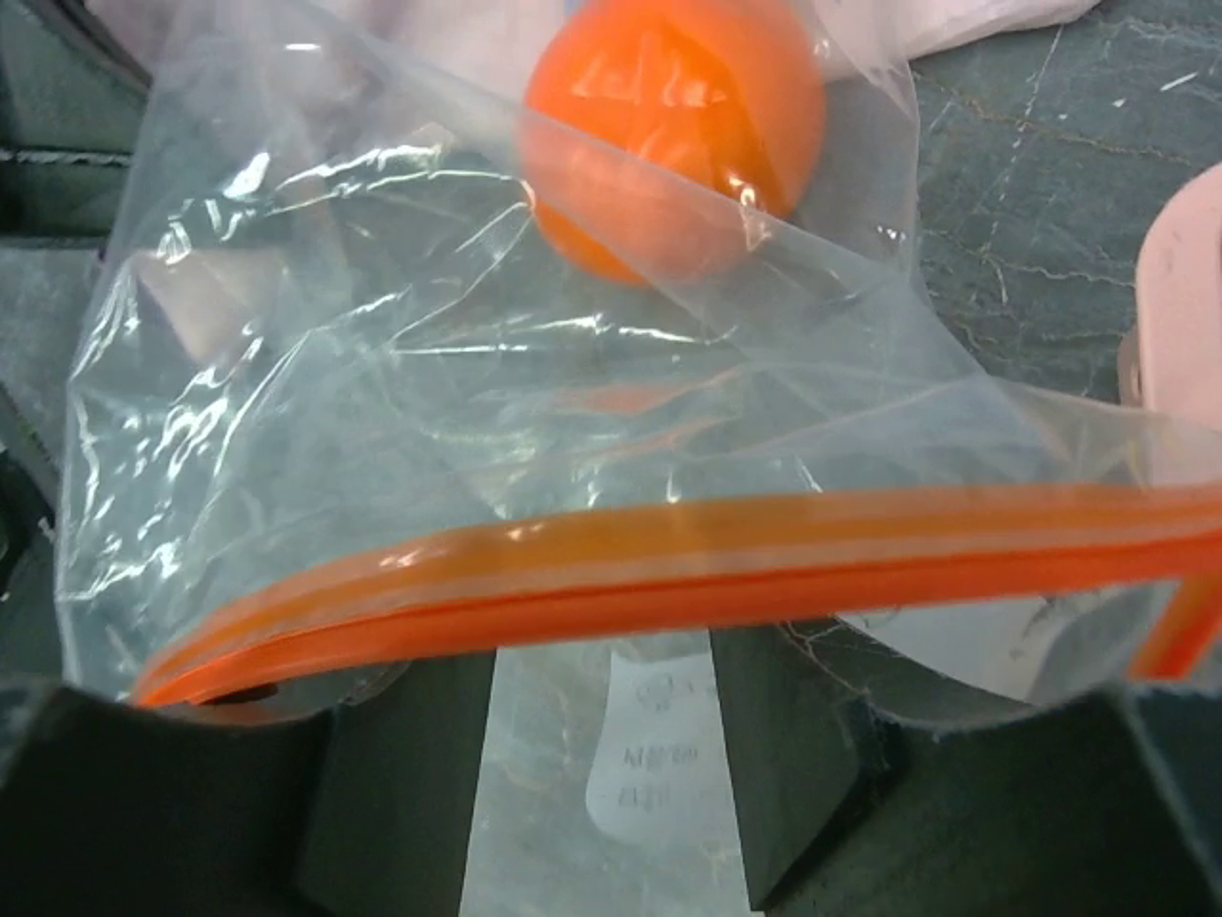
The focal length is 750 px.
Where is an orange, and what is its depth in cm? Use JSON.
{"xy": [701, 86], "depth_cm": 18.2}
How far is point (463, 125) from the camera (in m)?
0.265
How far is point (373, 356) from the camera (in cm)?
26.6
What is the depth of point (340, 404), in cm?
26.9
